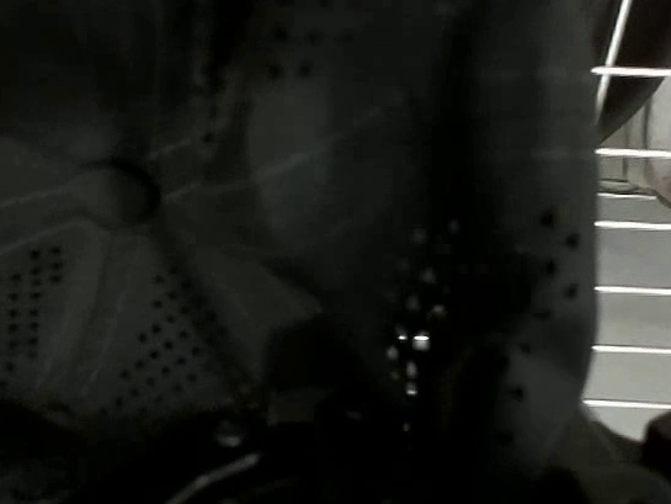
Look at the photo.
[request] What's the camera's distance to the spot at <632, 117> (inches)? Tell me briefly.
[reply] The spot at <632, 117> lies at roughly 25.6 inches from the camera.
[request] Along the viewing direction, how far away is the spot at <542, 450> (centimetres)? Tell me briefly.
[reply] The range from the camera to the spot at <542, 450> is 11.6 centimetres.
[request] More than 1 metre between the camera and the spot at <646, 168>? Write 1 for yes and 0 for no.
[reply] 0
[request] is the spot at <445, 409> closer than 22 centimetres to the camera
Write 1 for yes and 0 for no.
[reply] 1
